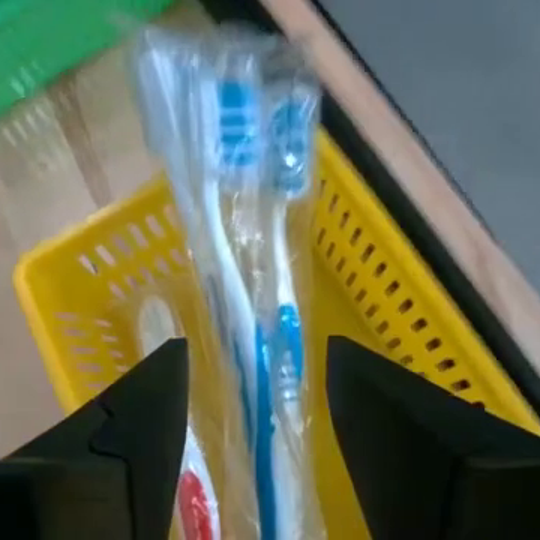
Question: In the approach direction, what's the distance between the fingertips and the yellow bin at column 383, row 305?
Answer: 55 mm

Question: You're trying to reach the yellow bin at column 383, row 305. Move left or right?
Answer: right

